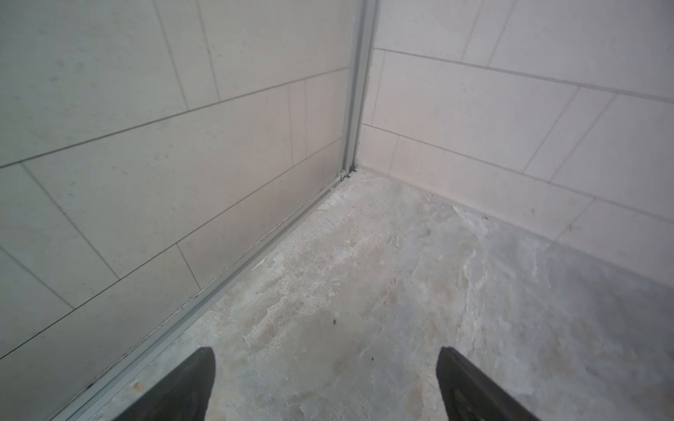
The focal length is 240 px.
(1) What distance is the spot at pixel (x=57, y=87) from the camera at? Use cm.
Solution: 14.8 cm
(2) Range to the spot at pixel (x=441, y=355)? Use cm.
Solution: 9.1 cm
(3) What's the z-distance of the spot at pixel (x=587, y=212) from the camera? Use cm.
Solution: 36.0 cm
(4) closer one? the spot at pixel (x=129, y=21) / the spot at pixel (x=264, y=204)
Solution: The spot at pixel (x=129, y=21)
(5) Distance of the spot at pixel (x=186, y=235) from the lens? Use cm.
Solution: 27.0 cm
(6) Estimate how far from the lens the spot at pixel (x=104, y=139) is. Use cm.
Solution: 17.7 cm
(7) distance the spot at pixel (x=264, y=204) and the spot at pixel (x=587, y=212)
Use cm.
Solution: 49.6 cm
